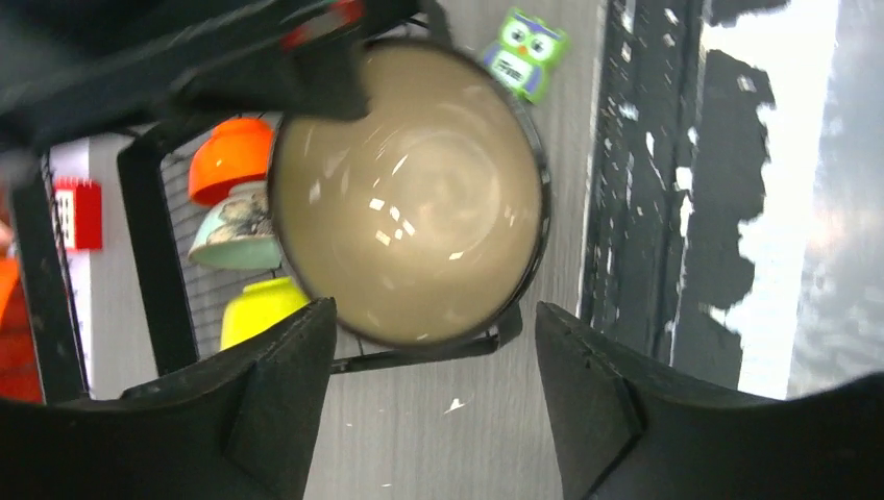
Question: Does the TCP fall short of the orange bowl near (x=231, y=156) after 10 centimeters along its heading?
Answer: Yes

Question: Checking alignment with the orange bowl near (x=231, y=156): does the arm go left or right?
Answer: left

Question: Tell me the sideways offset of the green owl block near (x=520, y=57) relative to the end effector. Give it in cm. No need to be exact. Count right as positive.
Answer: 6

